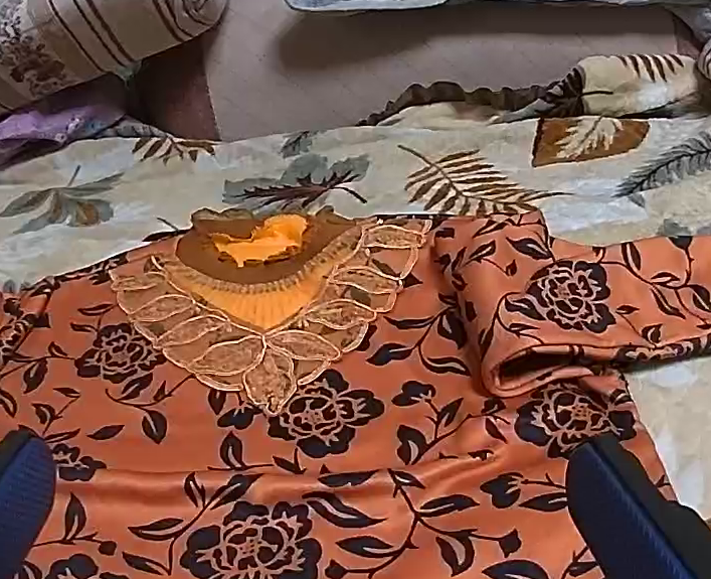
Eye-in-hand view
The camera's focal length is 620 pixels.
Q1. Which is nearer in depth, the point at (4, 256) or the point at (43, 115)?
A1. the point at (4, 256)

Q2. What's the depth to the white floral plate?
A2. I can't find the white floral plate in this picture.

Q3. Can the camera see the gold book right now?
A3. no

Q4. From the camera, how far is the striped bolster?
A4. roughly 56.1 centimetres

